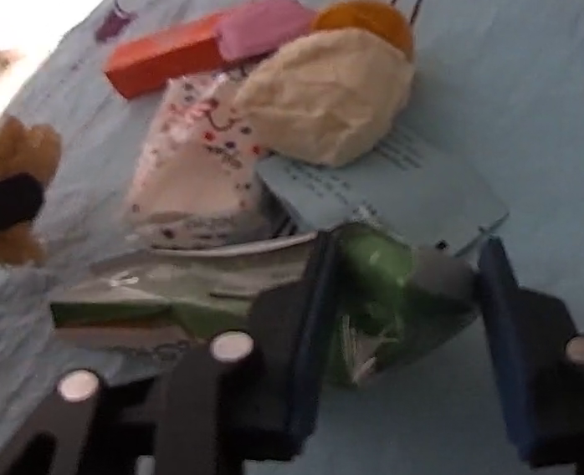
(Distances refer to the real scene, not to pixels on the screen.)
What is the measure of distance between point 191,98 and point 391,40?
8.7 cm

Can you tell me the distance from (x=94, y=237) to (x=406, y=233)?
0.144 meters

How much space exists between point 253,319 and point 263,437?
0.087ft

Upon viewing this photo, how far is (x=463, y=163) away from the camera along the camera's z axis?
0.530 feet

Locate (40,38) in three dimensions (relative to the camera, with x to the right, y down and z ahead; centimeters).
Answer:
(-144.5, -98.8, 246.0)

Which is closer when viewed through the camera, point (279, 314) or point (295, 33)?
point (279, 314)

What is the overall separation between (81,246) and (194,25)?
12.3 cm

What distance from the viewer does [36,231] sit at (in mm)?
249

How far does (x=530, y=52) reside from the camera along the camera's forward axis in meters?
0.174

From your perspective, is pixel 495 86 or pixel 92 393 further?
pixel 495 86

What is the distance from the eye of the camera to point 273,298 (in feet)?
0.333

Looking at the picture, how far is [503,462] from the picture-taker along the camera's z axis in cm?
11.2

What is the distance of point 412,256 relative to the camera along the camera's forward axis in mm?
106

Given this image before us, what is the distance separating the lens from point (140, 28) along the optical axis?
32.3 centimetres

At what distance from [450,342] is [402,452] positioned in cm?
3.3

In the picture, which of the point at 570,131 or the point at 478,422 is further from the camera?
the point at 570,131

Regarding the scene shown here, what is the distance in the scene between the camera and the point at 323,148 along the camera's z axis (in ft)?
0.531

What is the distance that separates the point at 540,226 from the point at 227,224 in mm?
100

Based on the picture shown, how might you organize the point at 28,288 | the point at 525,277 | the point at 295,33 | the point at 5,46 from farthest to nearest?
the point at 5,46, the point at 28,288, the point at 295,33, the point at 525,277

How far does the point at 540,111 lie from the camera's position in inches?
6.25

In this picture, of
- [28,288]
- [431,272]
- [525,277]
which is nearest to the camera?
[431,272]

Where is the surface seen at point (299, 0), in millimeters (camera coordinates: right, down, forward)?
(1, -125, 255)

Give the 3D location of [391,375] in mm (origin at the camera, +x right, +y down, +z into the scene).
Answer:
(26, 39, 137)
